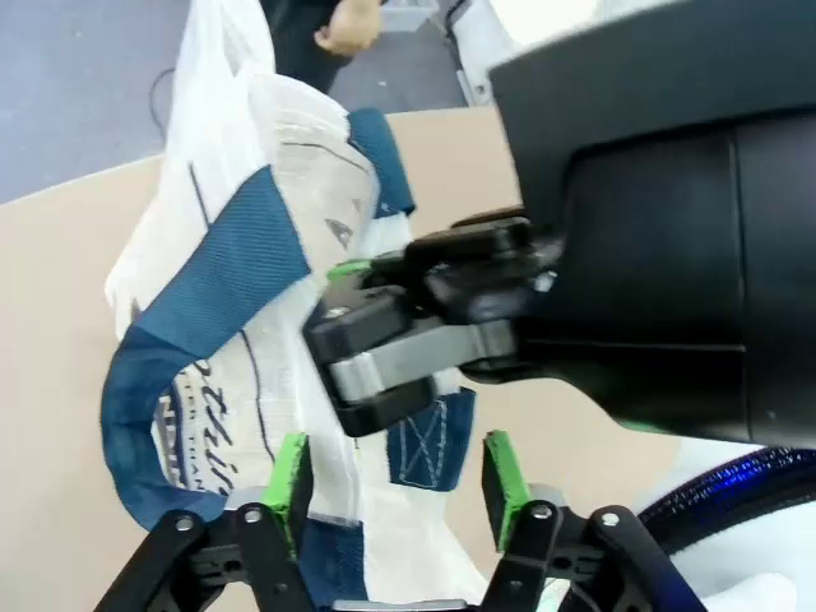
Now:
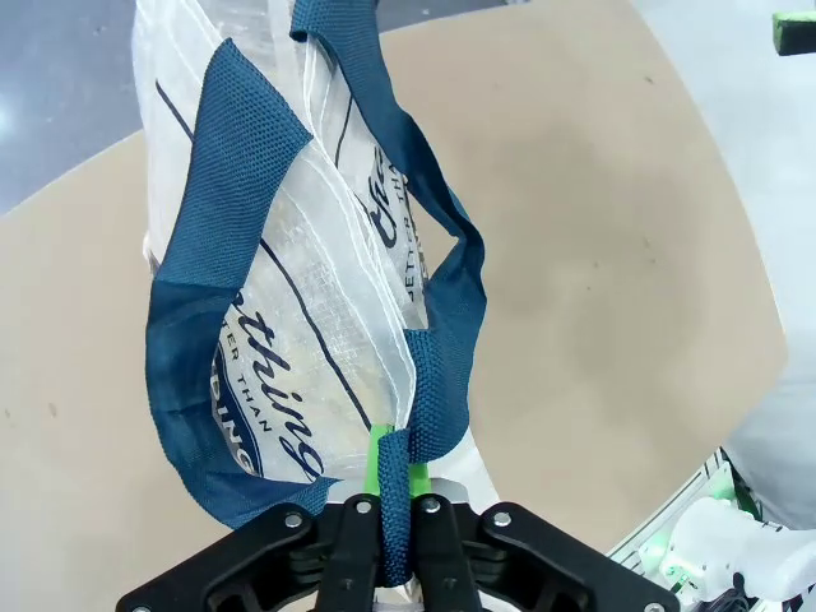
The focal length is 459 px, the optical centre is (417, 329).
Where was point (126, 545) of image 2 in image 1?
[56, 567]
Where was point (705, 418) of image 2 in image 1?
[601, 499]
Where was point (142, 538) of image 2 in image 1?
[72, 563]
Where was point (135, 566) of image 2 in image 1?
[63, 589]
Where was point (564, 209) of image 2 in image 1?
hidden
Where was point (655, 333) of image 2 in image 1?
[560, 421]
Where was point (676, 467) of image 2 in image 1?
hidden
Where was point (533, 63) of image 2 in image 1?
[483, 167]
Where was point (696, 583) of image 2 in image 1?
out of view
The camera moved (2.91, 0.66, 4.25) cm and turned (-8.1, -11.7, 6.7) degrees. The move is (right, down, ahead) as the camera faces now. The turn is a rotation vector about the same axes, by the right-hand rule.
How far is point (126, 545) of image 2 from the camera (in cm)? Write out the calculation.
Match in image 1: (56, 567)
Lens distortion: too large to triangulate
Depth by eye ~ 33.0 cm
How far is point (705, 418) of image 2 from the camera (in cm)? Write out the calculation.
Match in image 1: (601, 499)
Lens distortion: too large to triangulate
Depth by eye ~ 48.0 cm
